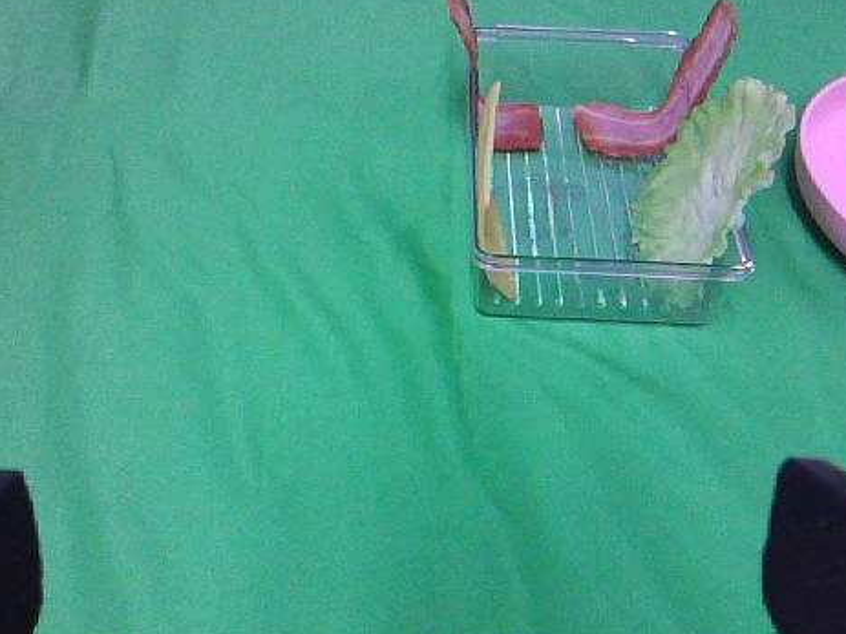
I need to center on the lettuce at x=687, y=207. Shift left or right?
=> Right.
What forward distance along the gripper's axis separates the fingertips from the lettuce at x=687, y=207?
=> 35.3cm.
